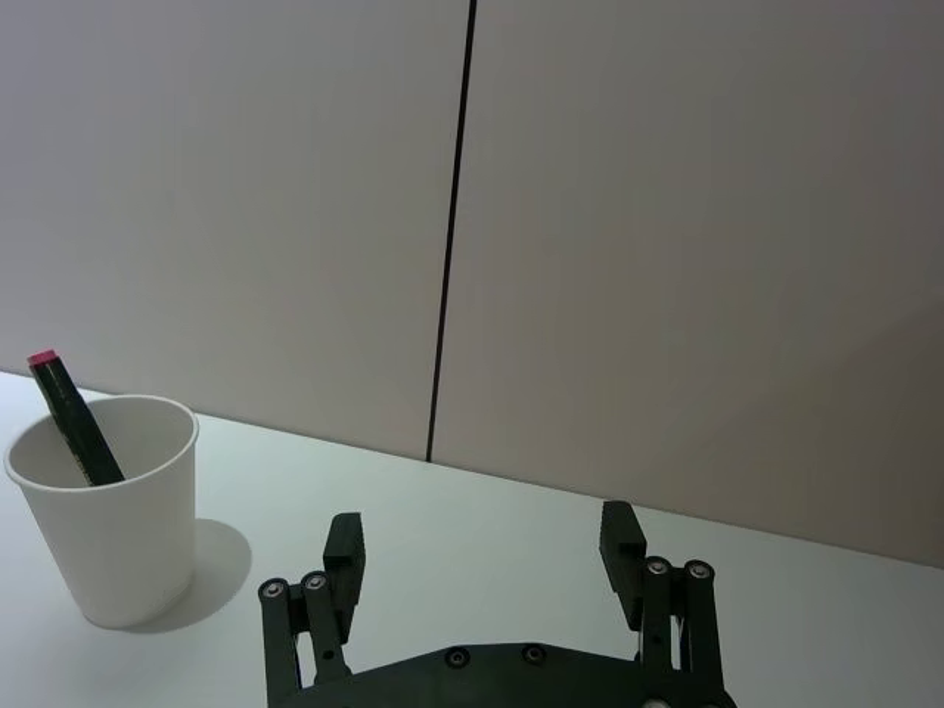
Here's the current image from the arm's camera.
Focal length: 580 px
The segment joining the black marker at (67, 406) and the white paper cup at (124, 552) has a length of 3 in.
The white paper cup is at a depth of 12 in.
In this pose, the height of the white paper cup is 5 in.
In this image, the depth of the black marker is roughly 12 in.
